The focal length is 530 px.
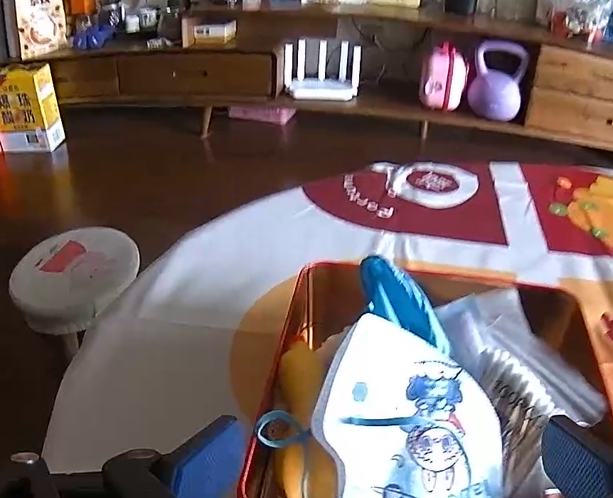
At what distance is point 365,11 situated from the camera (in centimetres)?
167.4

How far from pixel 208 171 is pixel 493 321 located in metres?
1.526

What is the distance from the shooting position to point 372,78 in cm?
195.8

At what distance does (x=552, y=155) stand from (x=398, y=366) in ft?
5.755

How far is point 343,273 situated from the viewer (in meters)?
0.351

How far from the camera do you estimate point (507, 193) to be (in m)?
0.568

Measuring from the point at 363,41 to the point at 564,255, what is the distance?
1666 mm

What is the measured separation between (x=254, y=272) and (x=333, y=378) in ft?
0.748

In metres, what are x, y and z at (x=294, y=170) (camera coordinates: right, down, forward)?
(-0.043, -0.254, 1.718)

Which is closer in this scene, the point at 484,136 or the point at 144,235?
the point at 144,235

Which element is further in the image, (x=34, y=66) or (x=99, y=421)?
(x=34, y=66)

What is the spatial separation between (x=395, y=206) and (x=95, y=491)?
0.477 meters

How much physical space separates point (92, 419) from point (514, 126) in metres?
1.686

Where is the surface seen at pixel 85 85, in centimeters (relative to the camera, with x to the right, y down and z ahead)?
(-85.2, -62.2, 184.1)

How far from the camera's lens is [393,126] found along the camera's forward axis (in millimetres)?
1991

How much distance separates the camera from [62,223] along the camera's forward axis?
1.506 m

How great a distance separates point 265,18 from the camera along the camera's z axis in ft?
5.740

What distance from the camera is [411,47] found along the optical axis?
190.6 centimetres

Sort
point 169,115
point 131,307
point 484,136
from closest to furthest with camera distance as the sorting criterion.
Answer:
point 131,307, point 484,136, point 169,115

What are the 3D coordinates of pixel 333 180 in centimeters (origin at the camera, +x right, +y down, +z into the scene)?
(2.8, -7.5, 58.0)

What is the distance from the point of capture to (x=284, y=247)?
47.5cm

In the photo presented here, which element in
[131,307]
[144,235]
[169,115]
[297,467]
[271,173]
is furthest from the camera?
[169,115]

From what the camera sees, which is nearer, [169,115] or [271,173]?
[271,173]
